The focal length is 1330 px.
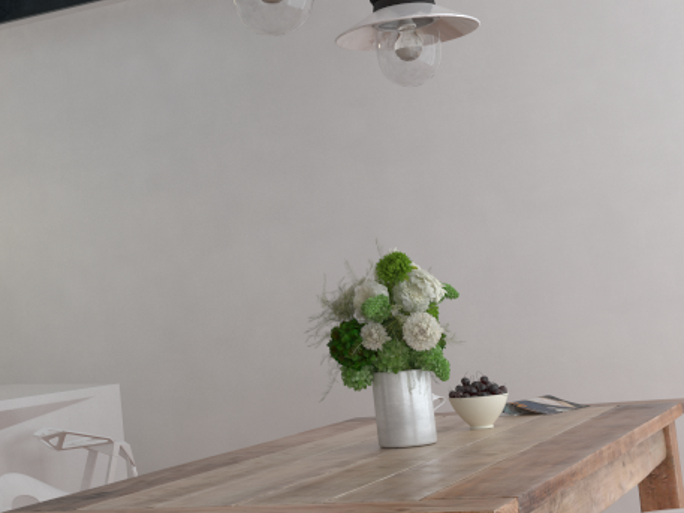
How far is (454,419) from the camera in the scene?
3.66m

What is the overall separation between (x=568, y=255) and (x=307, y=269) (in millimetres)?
1037

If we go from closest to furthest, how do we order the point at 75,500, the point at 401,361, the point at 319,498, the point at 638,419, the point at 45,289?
the point at 319,498 < the point at 75,500 < the point at 401,361 < the point at 638,419 < the point at 45,289

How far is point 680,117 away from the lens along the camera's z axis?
483 cm

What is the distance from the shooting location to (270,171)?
542 cm

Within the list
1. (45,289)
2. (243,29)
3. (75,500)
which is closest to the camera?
(75,500)

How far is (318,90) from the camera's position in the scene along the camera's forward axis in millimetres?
5344

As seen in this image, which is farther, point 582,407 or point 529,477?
point 582,407

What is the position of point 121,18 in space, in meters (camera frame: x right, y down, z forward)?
(-0.96, -1.04, 5.69)

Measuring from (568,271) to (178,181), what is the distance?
1.67m

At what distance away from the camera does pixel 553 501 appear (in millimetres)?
2455

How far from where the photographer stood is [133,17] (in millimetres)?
5671

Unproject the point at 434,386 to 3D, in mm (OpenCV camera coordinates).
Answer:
(348, 494, 5156)

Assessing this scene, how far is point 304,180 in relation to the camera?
17.6 feet

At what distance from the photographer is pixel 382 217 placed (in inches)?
206

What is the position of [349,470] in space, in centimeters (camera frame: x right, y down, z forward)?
(1, 42, 263)

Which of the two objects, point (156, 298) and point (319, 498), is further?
point (156, 298)

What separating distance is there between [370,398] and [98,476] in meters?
1.10

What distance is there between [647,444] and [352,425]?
825mm

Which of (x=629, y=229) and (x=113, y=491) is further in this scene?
(x=629, y=229)

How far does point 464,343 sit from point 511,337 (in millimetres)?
180

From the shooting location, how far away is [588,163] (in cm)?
494

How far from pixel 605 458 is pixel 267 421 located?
9.48 ft
